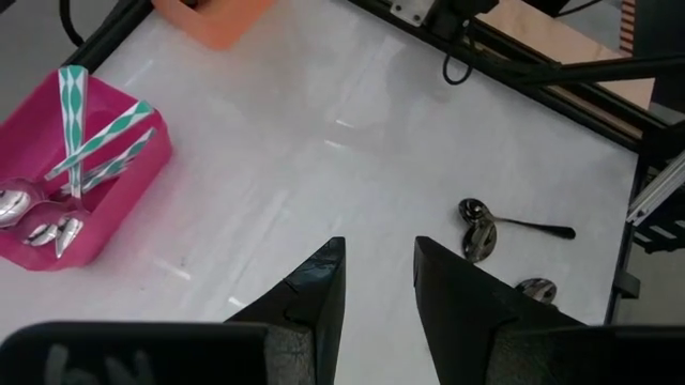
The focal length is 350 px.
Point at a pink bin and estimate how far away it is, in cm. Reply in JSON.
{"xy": [32, 143], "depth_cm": 36.5}
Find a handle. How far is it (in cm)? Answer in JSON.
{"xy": [141, 110], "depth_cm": 33.6}
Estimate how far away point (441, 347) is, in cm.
8.4
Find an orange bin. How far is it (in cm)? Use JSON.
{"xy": [219, 19], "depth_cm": 43.7}
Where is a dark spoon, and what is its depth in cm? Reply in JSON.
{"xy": [474, 212], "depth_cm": 43.5}
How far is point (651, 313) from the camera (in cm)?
133.1
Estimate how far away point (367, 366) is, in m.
0.382
